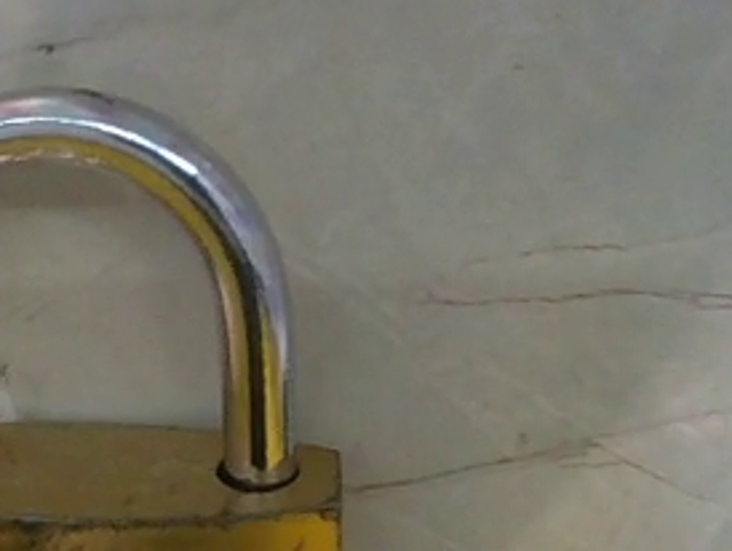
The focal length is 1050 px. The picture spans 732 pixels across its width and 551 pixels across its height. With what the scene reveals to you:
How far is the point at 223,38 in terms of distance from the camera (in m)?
0.09

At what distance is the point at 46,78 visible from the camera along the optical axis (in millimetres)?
89

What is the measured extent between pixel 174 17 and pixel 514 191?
0.03 metres

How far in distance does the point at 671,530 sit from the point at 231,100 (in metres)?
0.06

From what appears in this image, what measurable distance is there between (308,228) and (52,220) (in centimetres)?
2.3

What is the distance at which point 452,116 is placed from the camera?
9.2 cm

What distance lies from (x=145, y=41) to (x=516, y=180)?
3.4cm

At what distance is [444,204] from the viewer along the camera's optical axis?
9.4 centimetres

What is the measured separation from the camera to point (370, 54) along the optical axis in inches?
3.54

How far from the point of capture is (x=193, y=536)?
85mm

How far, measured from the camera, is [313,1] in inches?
3.47

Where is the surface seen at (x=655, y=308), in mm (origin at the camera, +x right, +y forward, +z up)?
(25, 98, -3)

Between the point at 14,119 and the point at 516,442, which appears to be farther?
the point at 516,442

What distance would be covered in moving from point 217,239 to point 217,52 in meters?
0.02

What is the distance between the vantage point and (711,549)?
105 mm

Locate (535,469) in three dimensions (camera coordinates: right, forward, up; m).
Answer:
(0.015, 0.102, -0.018)

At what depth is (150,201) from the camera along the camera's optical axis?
9.3 centimetres

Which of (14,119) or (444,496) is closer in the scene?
(14,119)

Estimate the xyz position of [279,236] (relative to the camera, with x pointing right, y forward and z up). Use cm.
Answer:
(-0.8, 9.4, 0.3)
